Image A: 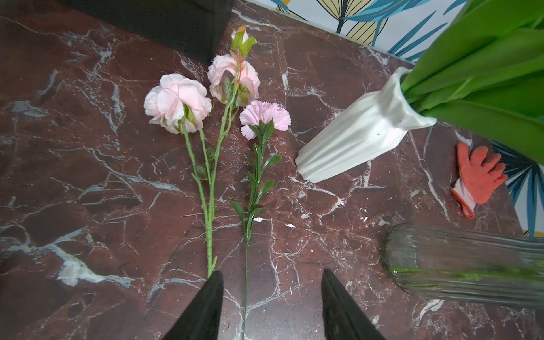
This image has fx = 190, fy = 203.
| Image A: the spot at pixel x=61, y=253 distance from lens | 19.8 cm |
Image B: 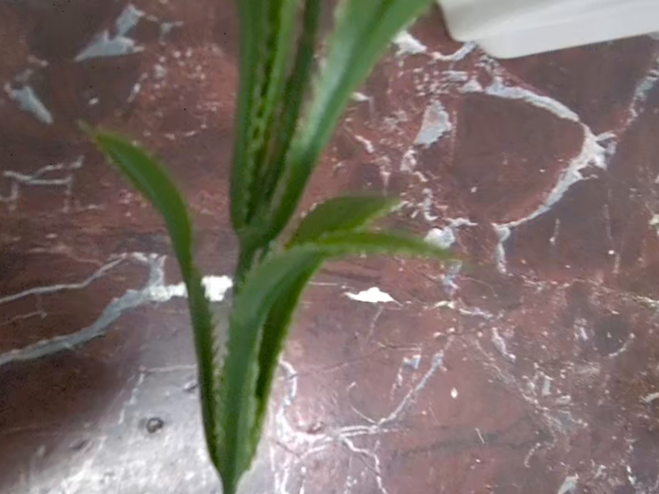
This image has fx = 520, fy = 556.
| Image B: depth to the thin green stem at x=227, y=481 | 9.8 cm |
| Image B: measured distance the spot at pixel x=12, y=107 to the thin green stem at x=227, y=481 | 8.1 cm |
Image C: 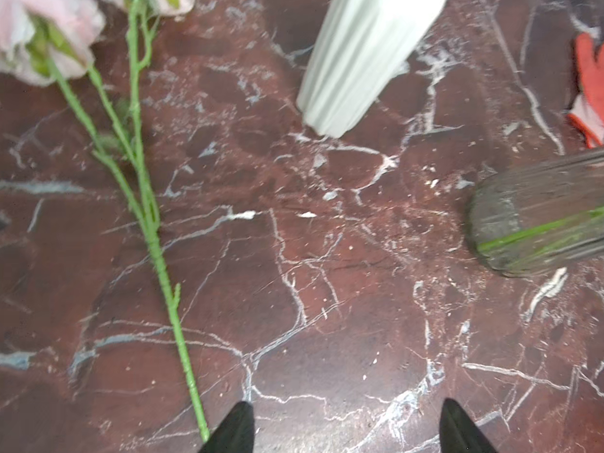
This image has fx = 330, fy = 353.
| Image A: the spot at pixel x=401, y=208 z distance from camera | 36.9 cm |
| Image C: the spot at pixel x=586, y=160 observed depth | 21.9 cm |
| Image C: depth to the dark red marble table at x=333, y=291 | 27.9 cm |
